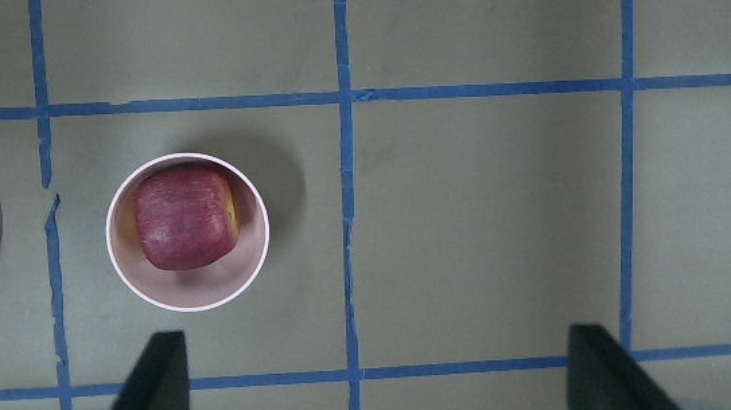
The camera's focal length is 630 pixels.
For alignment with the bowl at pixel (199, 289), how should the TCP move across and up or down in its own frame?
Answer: 11.3 centimeters to the left and 10.9 centimeters down
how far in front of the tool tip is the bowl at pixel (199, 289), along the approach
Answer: about 31.3 centimeters
